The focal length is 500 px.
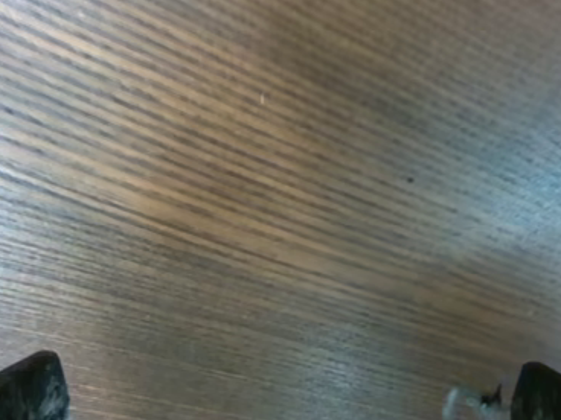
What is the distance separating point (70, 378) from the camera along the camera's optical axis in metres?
0.137

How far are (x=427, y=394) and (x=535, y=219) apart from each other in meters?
0.066

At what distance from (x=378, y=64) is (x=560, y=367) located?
0.122 metres

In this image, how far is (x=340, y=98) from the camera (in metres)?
0.113

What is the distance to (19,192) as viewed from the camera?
113mm

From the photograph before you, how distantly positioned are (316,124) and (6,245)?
78mm

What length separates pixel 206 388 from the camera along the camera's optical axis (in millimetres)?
145

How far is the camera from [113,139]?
0.110 m

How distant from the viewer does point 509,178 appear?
127 mm

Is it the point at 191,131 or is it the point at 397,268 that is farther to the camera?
the point at 397,268

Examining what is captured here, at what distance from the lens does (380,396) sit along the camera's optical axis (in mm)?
156

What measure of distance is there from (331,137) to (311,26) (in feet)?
0.083

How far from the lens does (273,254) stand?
0.128m

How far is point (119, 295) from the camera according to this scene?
12.8 cm

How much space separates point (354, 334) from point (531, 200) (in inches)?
2.42

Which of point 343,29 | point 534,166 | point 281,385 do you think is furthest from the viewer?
point 281,385

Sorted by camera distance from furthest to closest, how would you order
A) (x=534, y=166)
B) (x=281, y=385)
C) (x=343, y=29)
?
(x=281, y=385), (x=534, y=166), (x=343, y=29)

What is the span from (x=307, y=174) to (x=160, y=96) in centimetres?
3.8

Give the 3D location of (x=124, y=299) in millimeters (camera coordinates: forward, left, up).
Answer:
(128, 40, -23)

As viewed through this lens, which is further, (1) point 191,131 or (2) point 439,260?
(2) point 439,260

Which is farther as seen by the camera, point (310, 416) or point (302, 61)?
point (310, 416)

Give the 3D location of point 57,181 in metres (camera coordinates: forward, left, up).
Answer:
(0.113, 0.050, 0.006)

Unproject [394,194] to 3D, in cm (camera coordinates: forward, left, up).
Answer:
(12.5, -2.9, 0.4)
